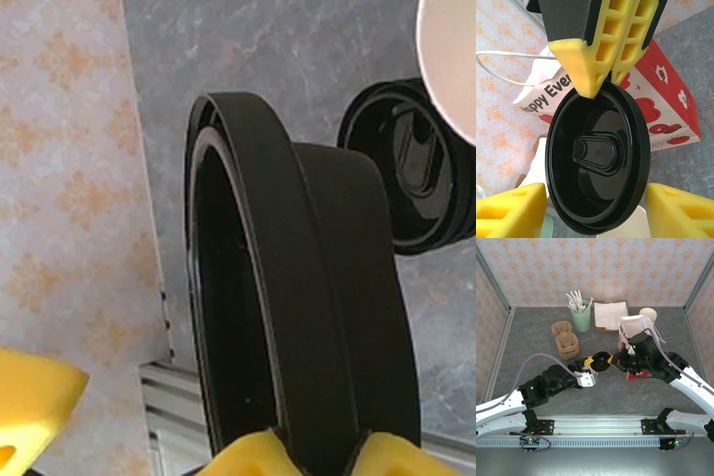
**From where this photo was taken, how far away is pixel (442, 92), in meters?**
0.274 m

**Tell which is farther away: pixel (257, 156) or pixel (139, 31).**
pixel (139, 31)

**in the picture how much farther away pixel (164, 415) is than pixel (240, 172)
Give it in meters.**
0.680 m

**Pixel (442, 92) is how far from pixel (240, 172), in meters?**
0.193 m

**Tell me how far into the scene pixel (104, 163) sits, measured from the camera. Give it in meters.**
0.792 m

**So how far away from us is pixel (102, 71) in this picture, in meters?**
0.789 m

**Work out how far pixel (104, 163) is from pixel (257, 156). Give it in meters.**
0.705 m

